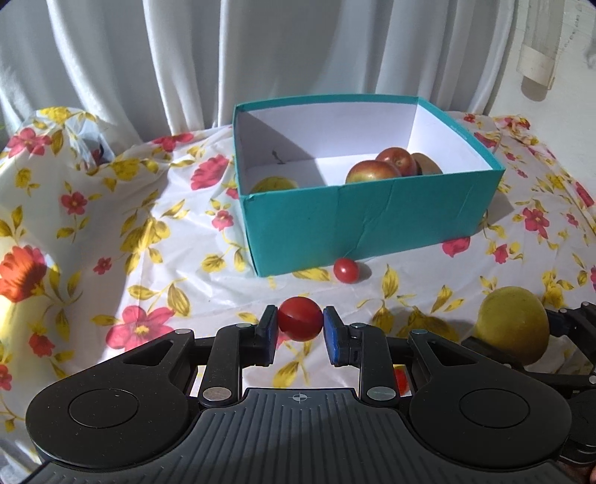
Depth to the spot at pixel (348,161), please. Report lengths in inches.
About 16.7 in.
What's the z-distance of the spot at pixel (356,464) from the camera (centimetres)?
Roughly 4.0 cm.
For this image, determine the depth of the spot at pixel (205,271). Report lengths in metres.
Maybe 0.295 m.
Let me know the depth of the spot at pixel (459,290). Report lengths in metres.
Maybe 0.270 m.
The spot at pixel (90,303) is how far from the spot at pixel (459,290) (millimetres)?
It's about 433 mm.
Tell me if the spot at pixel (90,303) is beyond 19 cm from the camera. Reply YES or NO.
YES
